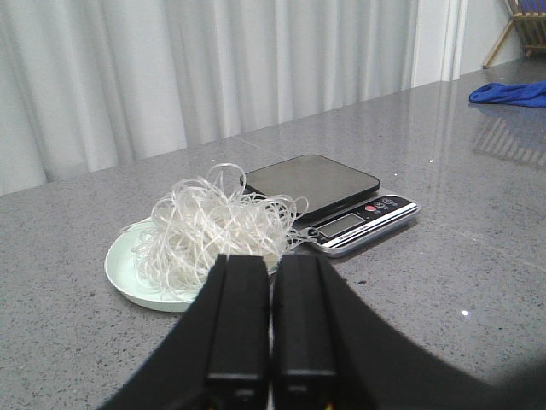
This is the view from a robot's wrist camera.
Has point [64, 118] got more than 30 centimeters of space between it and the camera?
yes
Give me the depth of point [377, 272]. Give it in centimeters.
approx. 40.7 centimeters
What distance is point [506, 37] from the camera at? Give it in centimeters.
approx. 129.7 centimeters
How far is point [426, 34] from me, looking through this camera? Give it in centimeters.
approx. 110.6 centimeters
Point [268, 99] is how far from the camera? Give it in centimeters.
approx. 90.1 centimeters
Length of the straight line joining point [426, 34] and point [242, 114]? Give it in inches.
approx. 22.6 inches
